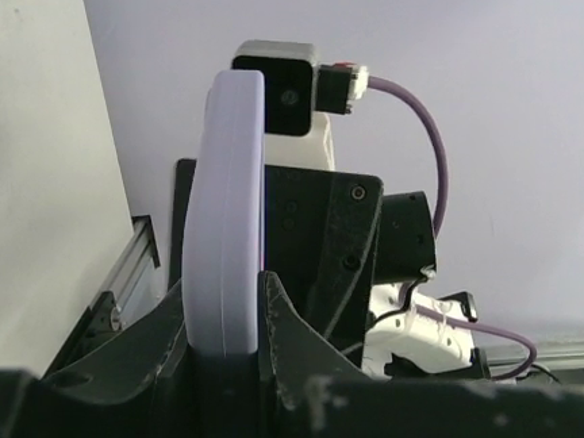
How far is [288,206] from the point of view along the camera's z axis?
0.789ft

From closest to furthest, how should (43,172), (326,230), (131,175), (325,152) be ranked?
(326,230) → (325,152) → (43,172) → (131,175)

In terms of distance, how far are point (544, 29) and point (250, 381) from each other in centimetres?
78.8

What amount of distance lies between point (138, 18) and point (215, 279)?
718 mm

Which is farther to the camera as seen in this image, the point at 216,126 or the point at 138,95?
the point at 138,95

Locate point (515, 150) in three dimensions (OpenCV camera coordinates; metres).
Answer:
(0.328, -0.101, 0.807)

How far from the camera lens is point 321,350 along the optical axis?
0.290ft

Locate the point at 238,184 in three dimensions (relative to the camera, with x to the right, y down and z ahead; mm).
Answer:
(-9, -6, 91)

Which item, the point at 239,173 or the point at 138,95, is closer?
the point at 239,173

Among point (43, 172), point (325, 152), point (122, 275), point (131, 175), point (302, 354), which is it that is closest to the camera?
point (302, 354)

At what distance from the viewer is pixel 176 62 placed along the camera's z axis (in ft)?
2.42

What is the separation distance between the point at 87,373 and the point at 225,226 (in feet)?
0.10

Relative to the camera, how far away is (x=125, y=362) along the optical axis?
8.0 cm

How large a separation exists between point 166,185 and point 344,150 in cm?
27.5

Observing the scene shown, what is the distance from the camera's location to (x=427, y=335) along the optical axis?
47.7 centimetres

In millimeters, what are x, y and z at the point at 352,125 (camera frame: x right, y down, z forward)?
(87, -138, 790)

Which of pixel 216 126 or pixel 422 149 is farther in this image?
pixel 422 149

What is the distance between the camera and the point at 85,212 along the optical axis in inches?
24.05

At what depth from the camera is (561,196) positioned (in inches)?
33.01

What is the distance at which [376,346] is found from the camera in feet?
1.54

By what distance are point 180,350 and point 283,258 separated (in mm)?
150

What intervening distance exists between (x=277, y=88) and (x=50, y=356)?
38.5 cm

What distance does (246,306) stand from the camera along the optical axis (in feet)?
0.28
